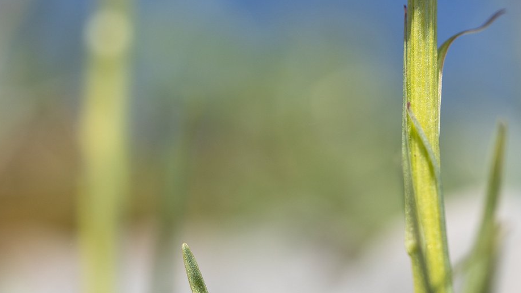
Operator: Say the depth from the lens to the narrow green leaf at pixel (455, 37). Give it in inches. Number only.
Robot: 4.4
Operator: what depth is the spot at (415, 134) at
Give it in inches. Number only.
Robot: 4.2
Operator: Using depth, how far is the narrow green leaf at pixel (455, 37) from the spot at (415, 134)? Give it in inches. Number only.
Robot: 0.5
